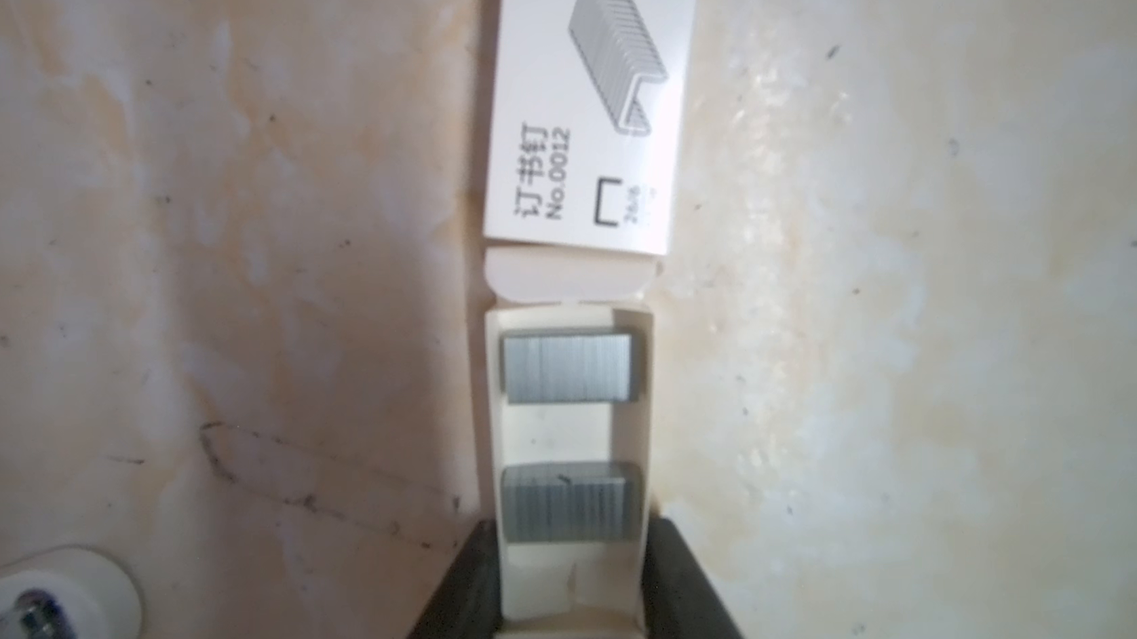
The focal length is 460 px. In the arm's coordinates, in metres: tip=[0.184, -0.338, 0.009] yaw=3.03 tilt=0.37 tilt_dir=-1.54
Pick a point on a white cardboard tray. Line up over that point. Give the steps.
White cardboard tray: at (568, 434)
Where the gripper would land: (569, 551)
Gap right in the picture ≈ 0.000 m
Gap up in the picture ≈ 0.024 m
Picture right, in the arm's axes = (cos(yaw), sin(yaw)) = (cos(3.03), sin(3.03)) = (-0.994, 0.111)
Picture up, in the arm's axes = (-sin(yaw), cos(yaw)) = (-0.111, -0.994)
Move = gap right · picture right + gap up · picture up = 0.000 · (-0.994, 0.111) + 0.024 · (-0.111, -0.994) = (-0.003, -0.024) m
Target = tip + move = (0.184, -0.338) + (-0.003, -0.024) = (0.181, -0.362) m
Distance to move = √((-0.003)² + (-0.024)²) = 0.024 m
Lined up before moving (within 0.02 m)? 0.024 ≥ 0.02, so no
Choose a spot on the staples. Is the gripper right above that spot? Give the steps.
Staples: at (568, 366)
Where the gripper would land: (569, 551)
Gap right in the picture ≈ 0.001 m
Gap up in the picture ≈ 0.038 m
Picture right, in the arm's axes = (cos(yaw), sin(yaw)) = (cos(3.03), sin(3.03)) = (-0.994, 0.111)
Picture up, in the arm's axes = (-sin(yaw), cos(yaw)) = (-0.111, -0.994)
Move = gap right · picture right + gap up · picture up = 0.001 · (-0.994, 0.111) + 0.038 · (-0.111, -0.994) = (-0.005, -0.038) m
Target = tip + move = (0.184, -0.338) + (-0.005, -0.038) = (0.179, -0.376) m
Distance to move = √((-0.005)² + (-0.038)²) = 0.038 m
Lined up (within 0.02 m)? 0.038 ≥ 0.02, so no
